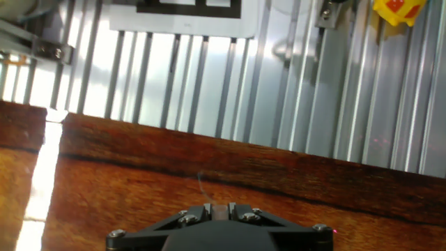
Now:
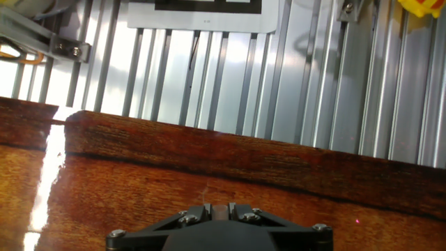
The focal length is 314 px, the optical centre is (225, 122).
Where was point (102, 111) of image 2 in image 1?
[85, 112]
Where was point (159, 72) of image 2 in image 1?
[140, 75]
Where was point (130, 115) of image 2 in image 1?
[112, 117]
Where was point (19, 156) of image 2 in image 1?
[4, 156]
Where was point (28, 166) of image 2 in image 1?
[13, 166]
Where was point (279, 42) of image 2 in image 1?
[258, 47]
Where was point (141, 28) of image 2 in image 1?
[123, 31]
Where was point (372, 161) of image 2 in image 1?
[345, 165]
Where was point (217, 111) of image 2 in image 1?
[197, 115]
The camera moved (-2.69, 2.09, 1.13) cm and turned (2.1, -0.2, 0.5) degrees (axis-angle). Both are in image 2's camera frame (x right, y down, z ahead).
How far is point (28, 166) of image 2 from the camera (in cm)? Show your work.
Match in image 1: (13, 166)
Lens distortion: small
Corrected for the turn = (13, 166) rotated by (-2.1, 0.2, -0.5) degrees = (14, 180)
Parallax in x = 14 − 28 = -14 px
Pixels from centre = 14 − 225 = -211 px
Depth = (focal length × move right − pixels from centre × move ahead) / parallax = (314 × (-2.69) − (-211) × 1.13) / (-14) = (-844.66 − (-238.43)) / (-14) = -606.23 / (-14) = 43.3 cm
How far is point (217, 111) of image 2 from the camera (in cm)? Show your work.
Match in image 1: (197, 115)
Lens distortion: small
Corrected for the turn = (197, 115) rotated by (-2.1, 0.2, -0.5) degrees = (198, 127)
Parallax in x = 198 − 217 = -19 px
Pixels from centre = 198 − 225 = -27 px
Depth = (focal length × move right − pixels from centre × move ahead) / parallax = (314 × (-2.69) − (-27) × 1.13) / (-19) = (-844.66 − (-30.51)) / (-19) = -814.15 / (-19) = 42.9 cm
